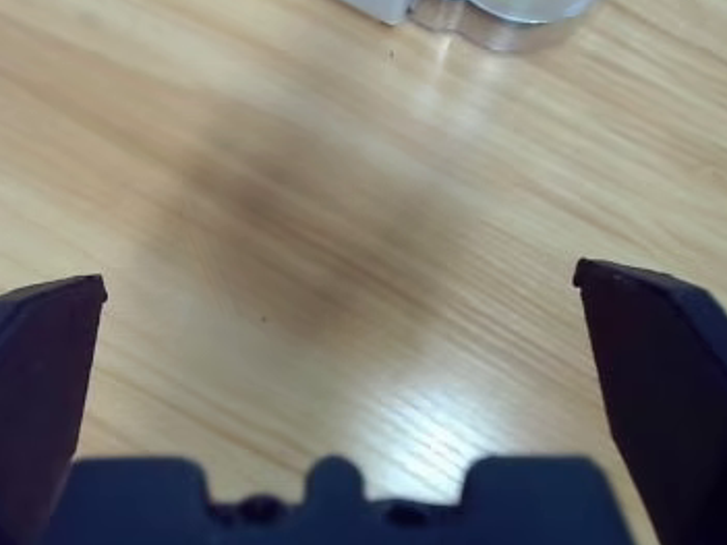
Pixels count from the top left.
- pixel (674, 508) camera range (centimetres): 9.1
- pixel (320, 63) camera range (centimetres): 26.2
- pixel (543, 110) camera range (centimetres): 26.3
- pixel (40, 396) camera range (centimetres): 9.4
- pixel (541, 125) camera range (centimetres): 26.2
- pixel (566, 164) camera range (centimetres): 26.1
